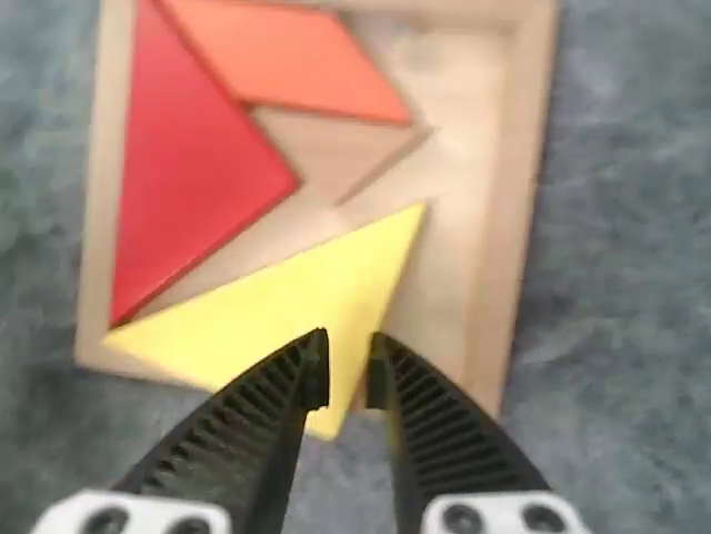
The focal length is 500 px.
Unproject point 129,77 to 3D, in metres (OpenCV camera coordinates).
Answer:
(-0.064, -0.053, 0.148)

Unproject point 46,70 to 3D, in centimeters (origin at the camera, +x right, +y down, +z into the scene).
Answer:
(-9.4, -5.9, 15.7)

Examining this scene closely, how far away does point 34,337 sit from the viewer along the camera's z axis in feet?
0.54

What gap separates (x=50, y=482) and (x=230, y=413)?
0.11 m

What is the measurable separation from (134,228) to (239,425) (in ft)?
0.27

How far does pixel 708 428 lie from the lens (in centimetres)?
14.5

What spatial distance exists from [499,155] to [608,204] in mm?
34

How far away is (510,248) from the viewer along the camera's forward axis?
13.9 cm

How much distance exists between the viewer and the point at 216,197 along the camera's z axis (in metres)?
0.15

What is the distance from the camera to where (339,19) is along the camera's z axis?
14.2 centimetres

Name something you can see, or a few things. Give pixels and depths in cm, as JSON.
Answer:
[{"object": "yellow triangle", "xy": [279, 306], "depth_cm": 14.8}]

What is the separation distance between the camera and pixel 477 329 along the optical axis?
14.5 cm

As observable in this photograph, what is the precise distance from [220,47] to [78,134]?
0.05 meters

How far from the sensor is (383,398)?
11.5 centimetres

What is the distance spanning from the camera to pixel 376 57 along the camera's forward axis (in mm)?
144
